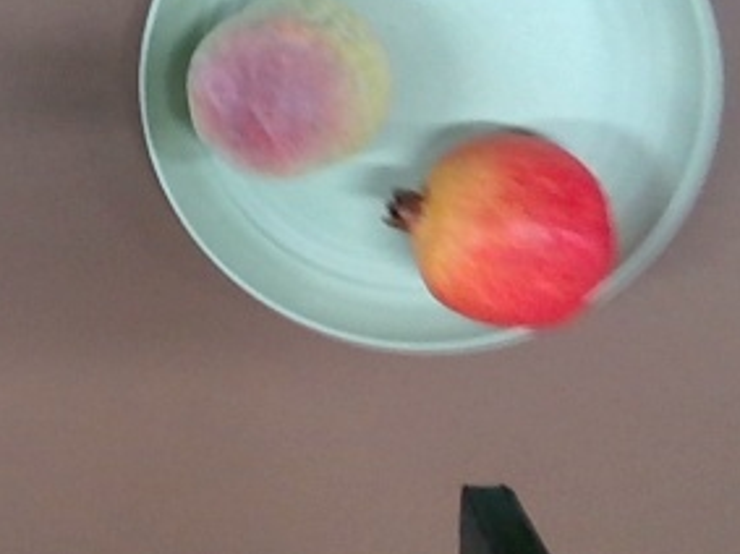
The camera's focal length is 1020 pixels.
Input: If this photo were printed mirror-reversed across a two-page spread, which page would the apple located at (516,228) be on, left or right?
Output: left
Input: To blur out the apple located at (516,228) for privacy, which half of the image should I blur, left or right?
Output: right
